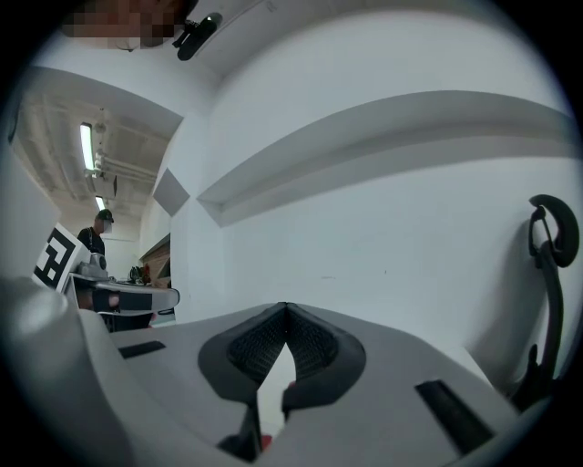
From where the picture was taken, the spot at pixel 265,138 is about 41.5 cm away.
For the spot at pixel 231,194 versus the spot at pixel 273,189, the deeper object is the spot at pixel 231,194.
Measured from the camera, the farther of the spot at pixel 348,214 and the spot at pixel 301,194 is the spot at pixel 301,194.
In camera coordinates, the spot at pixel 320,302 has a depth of 43.0 cm.
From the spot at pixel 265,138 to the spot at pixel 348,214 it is 38.1 cm.
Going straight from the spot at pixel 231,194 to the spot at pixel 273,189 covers 26.8 cm.
